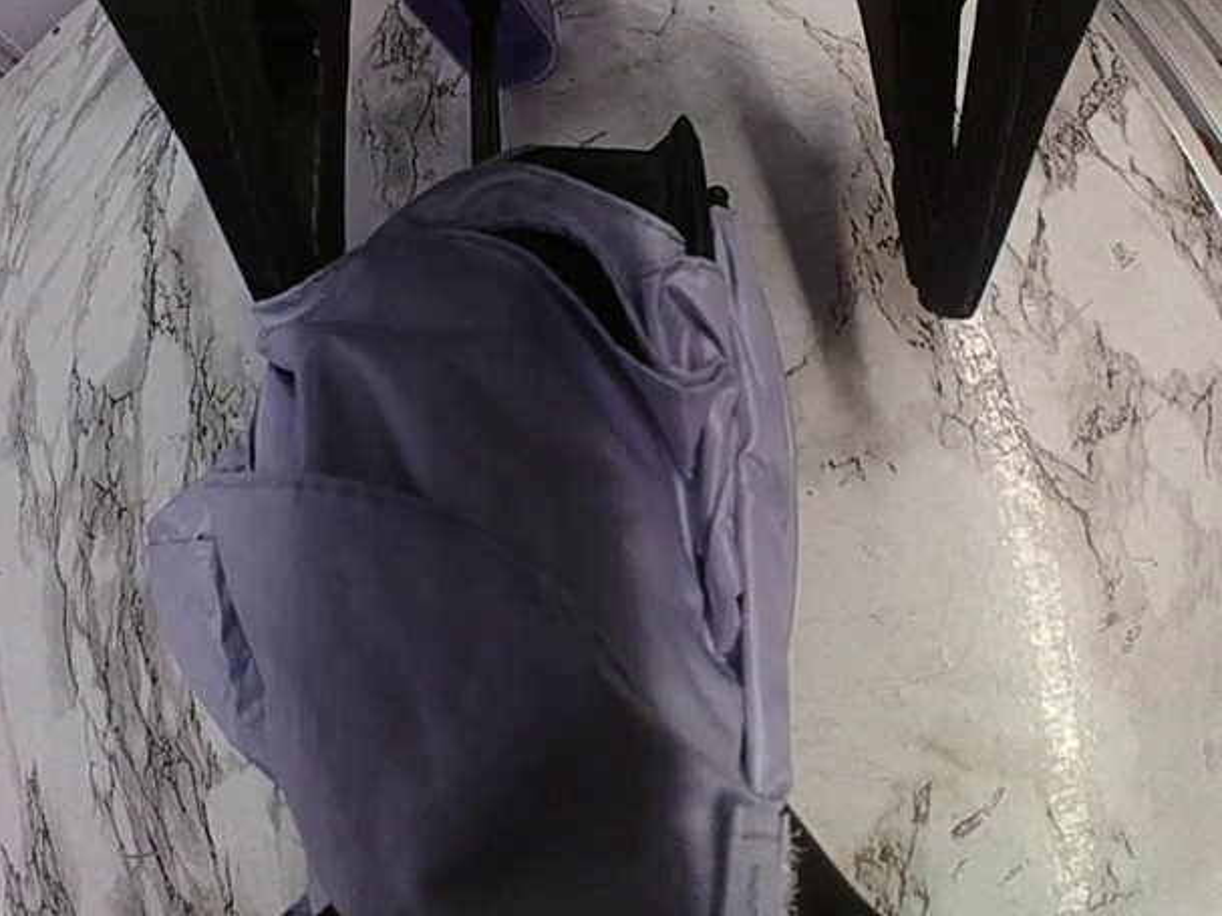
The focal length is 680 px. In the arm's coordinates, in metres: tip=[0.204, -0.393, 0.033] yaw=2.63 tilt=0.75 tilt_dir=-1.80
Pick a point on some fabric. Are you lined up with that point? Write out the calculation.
Fabric: at (478, 598)
Where the gripper would land if lowered straight down: (635, 766)
Offset right in the picture ≈ 0.006 m (as if seen from straight overhead; perspective puts the point's pixel left of the landing spot)
Offset up in the picture ≈ 0.028 m
Picture right, in the arm's axes = (cos(yaw), sin(yaw)) = (cos(2.63), sin(2.63)) = (-0.872, 0.490)
Picture up, in the arm's axes = (-sin(yaw), cos(yaw)) = (-0.490, -0.872)
Move = offset right × picture right + offset up × picture up = 0.006 × (-0.872, 0.490) + 0.028 × (-0.490, -0.872) = (-0.019, -0.021) m
Goal = tip + move = (0.204, -0.393) + (-0.019, -0.021) = (0.185, -0.414) m
Length of the move = √((-0.019)² + (-0.021)²) = 0.028 m
Lined up (within 0.02 m)? 0.028 ≥ 0.02, so no
